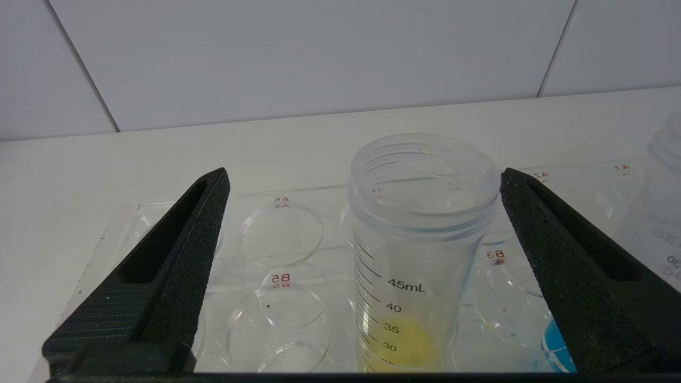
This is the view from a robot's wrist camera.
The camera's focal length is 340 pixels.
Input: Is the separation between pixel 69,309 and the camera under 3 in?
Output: no
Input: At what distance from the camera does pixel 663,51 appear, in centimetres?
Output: ~31.9 cm
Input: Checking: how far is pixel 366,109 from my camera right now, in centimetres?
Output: ~32.5 cm
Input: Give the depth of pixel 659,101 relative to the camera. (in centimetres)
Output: ~32.6 cm
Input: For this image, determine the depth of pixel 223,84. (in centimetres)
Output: ~29.3 cm
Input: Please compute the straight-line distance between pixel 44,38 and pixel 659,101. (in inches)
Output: ~21.0 in
